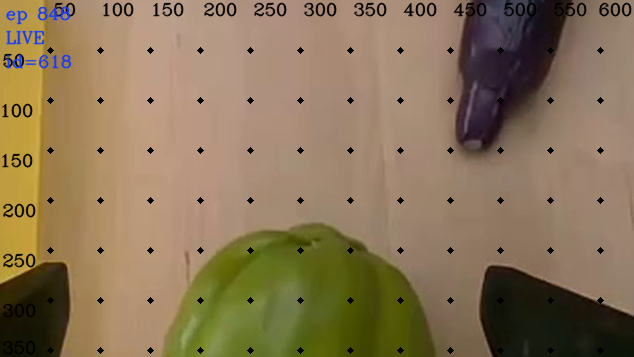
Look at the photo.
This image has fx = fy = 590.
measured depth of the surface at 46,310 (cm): 9
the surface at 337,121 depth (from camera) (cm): 21
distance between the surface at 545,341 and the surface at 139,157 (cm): 15
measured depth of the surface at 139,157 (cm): 21
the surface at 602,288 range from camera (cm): 19
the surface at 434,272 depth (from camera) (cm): 20
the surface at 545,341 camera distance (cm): 9
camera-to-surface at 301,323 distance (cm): 14
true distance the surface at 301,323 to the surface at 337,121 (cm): 9
